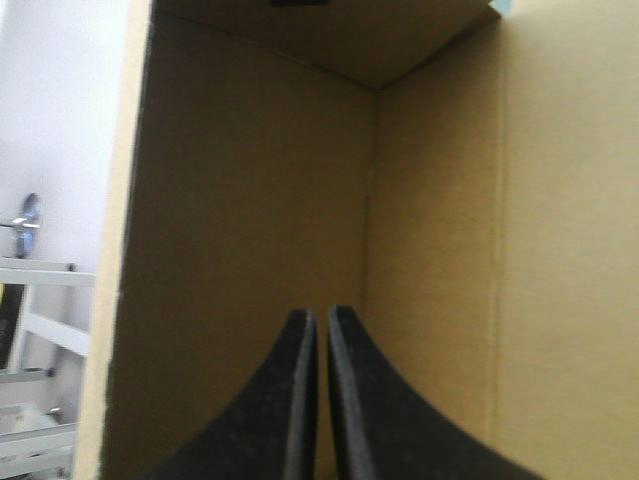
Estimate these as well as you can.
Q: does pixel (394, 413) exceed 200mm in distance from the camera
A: no
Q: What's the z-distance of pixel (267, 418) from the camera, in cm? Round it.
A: 7
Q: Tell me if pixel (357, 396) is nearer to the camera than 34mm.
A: no
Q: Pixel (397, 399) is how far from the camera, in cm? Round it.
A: 8
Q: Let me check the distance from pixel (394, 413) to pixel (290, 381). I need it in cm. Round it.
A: 2
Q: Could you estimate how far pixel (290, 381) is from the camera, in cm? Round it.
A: 8
